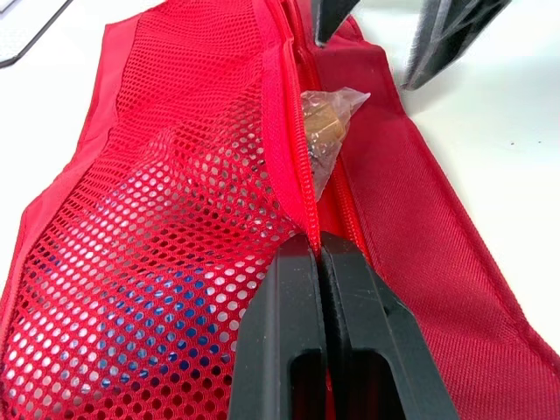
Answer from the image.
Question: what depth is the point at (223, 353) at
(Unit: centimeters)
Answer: Depth: 9.2 cm.

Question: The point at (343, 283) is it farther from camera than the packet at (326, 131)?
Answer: no

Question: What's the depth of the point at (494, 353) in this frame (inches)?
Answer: It's 3.6 in away.

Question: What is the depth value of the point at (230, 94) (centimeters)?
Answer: It's about 15.5 cm away.

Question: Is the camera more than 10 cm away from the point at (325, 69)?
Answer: yes

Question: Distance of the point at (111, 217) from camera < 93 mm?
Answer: no

